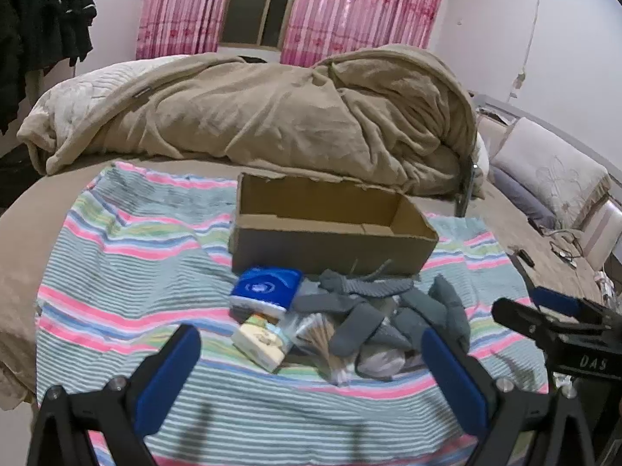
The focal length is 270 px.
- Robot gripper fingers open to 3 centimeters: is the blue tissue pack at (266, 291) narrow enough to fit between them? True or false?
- false
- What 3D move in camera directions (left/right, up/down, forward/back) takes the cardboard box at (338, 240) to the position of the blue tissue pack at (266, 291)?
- 6.9 centimeters to the left, then 4.7 centimeters down, then 4.4 centimeters back
